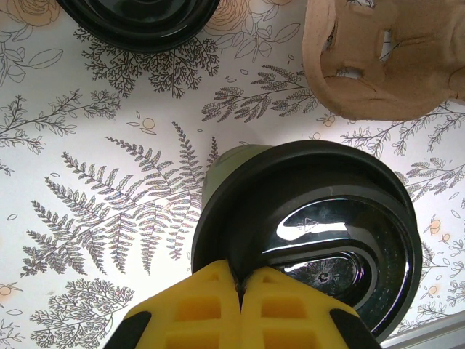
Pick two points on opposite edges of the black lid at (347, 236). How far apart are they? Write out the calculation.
Physical size ≈ 7.7 cm
Edges: (218, 189), (421, 264)
Size in the image = √((421 − 218)² + (264 − 189)²) = 216 px
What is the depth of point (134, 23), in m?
0.154
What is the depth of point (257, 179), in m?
0.092
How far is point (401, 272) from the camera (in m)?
0.100
